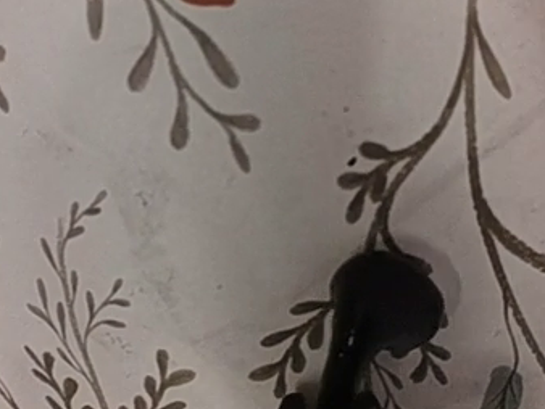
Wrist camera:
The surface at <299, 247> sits 0.09 m from the camera.
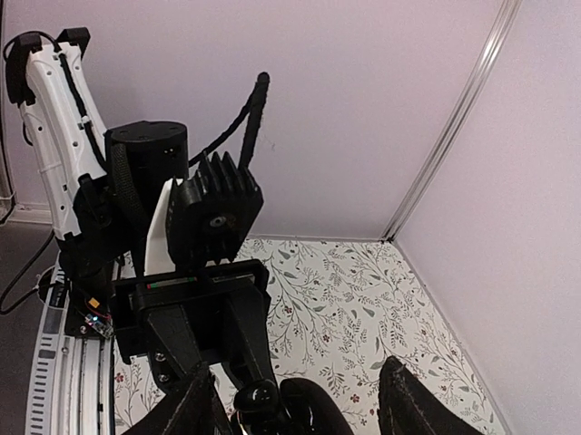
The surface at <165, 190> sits 0.13 m from the camera.
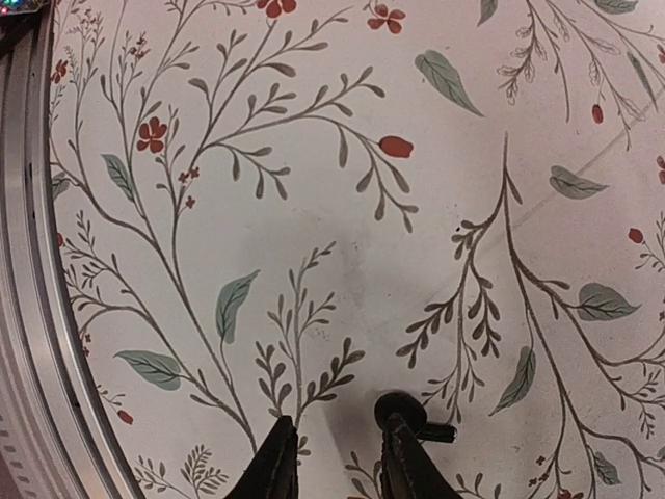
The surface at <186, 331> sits 0.12 m from the camera.
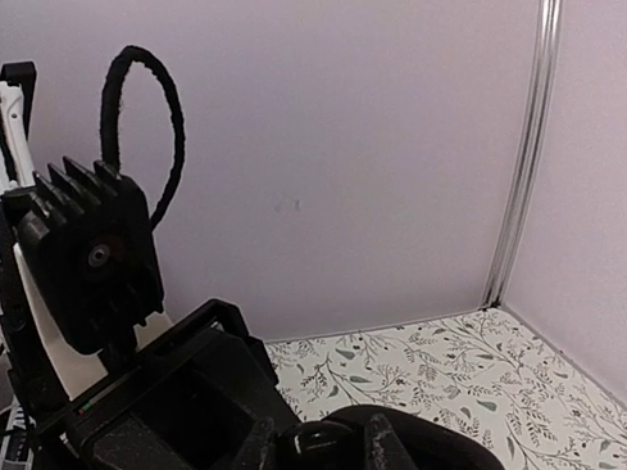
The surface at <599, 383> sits 0.60 m from the camera.
